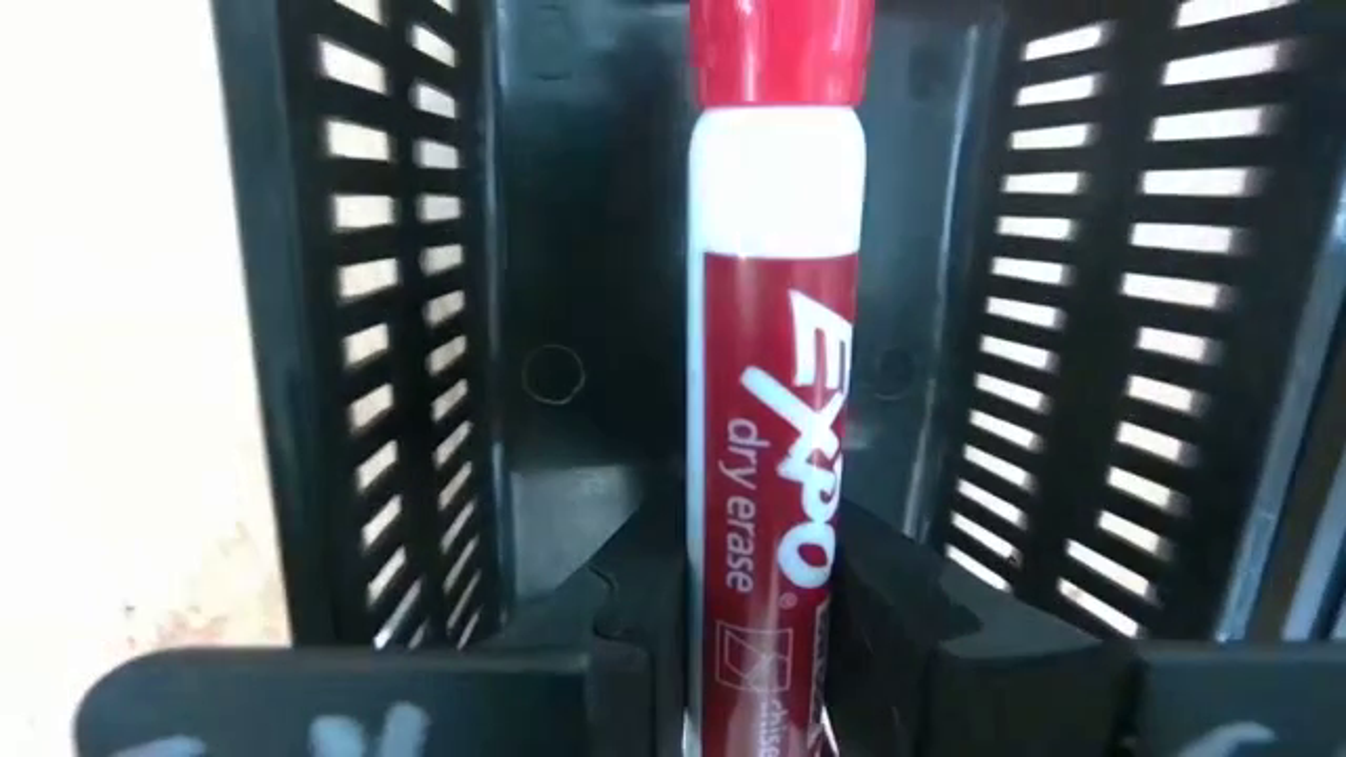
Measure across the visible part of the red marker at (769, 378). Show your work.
True span ≈ 1.6 cm
Edges: (689, 377), (849, 379)
Span in the image = √((849 - 689)² + (379 - 377)²) = 160 px
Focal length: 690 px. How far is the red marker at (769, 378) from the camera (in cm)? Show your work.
Distance from the camera = focal length · true span / span in the image = 690 · 1.6 / 160 = 6.9 cm
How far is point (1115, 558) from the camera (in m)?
0.100
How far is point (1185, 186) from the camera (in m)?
0.089
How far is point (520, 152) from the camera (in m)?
0.108
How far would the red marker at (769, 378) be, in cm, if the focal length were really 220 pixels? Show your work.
Distance from the camera = focal length · true span / span in the image = 220 · 1.6 / 160 = 2.2 cm
